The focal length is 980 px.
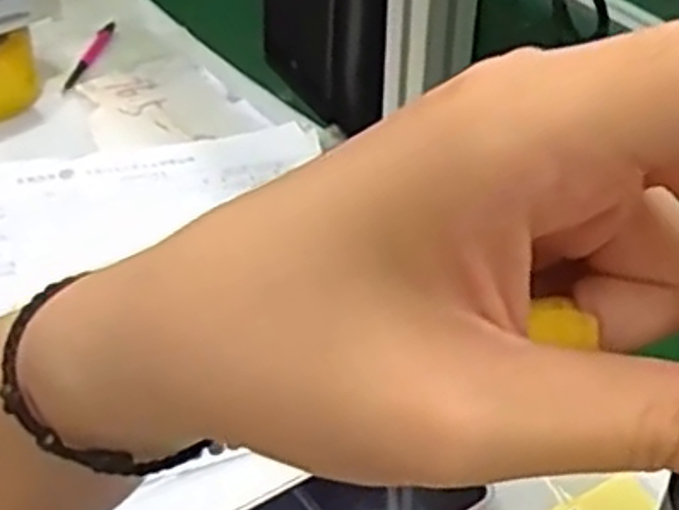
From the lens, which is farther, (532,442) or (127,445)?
(127,445)

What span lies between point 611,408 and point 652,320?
29 millimetres

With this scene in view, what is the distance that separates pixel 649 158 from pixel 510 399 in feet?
0.13

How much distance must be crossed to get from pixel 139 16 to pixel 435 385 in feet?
3.03

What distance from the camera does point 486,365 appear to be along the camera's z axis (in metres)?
0.14

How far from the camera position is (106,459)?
0.23m

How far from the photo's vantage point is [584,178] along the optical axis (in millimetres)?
132

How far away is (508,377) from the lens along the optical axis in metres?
0.14

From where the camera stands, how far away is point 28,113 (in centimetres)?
88.0

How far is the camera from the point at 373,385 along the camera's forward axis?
0.14 m

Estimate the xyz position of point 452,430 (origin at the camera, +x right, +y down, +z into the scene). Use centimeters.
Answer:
(1.7, 2.6, 14.4)

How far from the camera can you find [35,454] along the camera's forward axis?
0.981 ft

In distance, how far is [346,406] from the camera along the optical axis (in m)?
0.15

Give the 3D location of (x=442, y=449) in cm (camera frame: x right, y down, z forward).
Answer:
(1.5, 2.9, 14.6)

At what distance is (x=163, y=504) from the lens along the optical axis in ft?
1.85

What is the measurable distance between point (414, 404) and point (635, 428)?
0.109ft

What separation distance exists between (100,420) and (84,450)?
1.3 centimetres

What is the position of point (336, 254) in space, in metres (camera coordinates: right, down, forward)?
(0.000, 0.000, 0.148)
